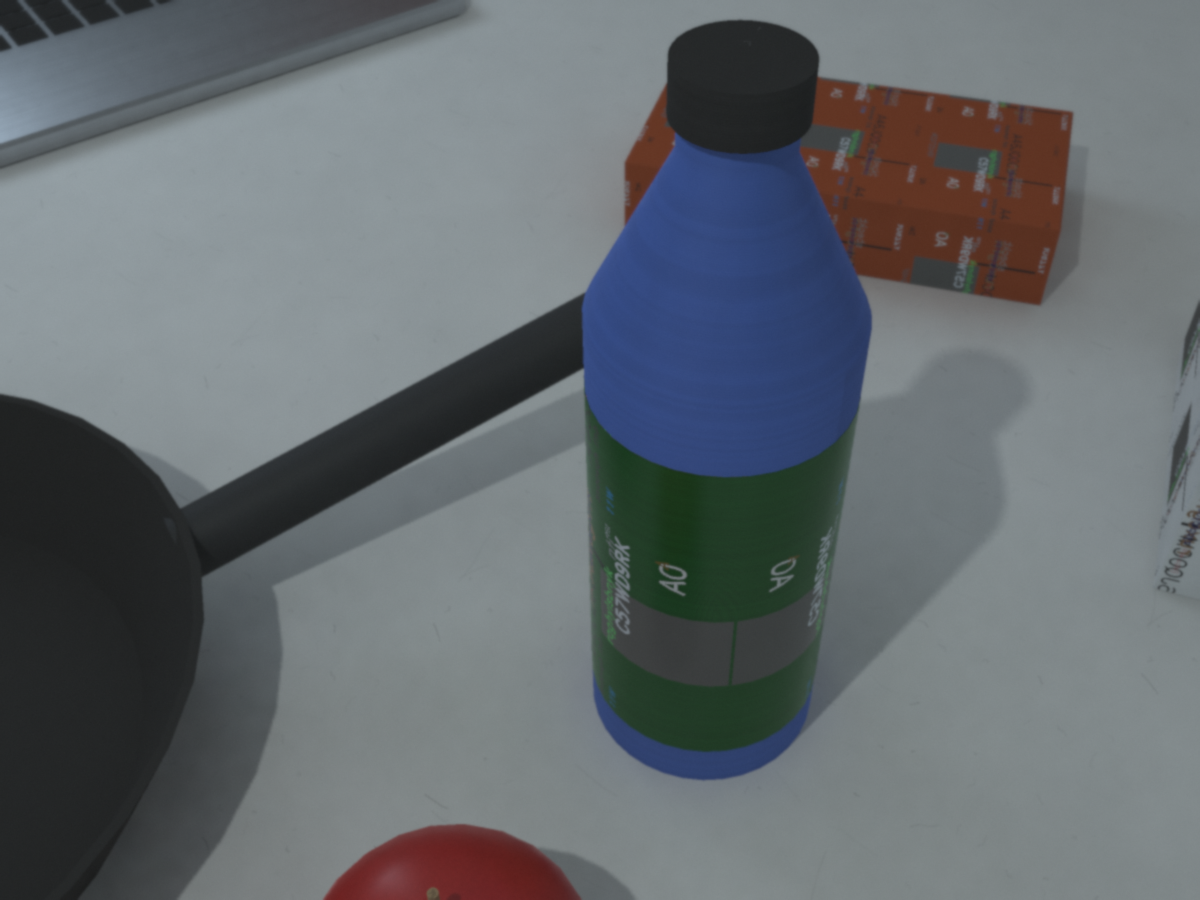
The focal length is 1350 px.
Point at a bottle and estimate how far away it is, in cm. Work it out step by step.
Pixel: (720, 417)
Opposite edges: (584, 403), (860, 396)
Size in pixels = √((860 - 584)² + (403 - 396)²) = 276 px
Real size ≈ 6.4 cm
Depth = focal length · real size / size in pixels = 1350 · 6.4 / 276 = 31.3 cm
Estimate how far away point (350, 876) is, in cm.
31.1
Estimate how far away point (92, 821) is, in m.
0.381
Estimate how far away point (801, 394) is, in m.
0.291
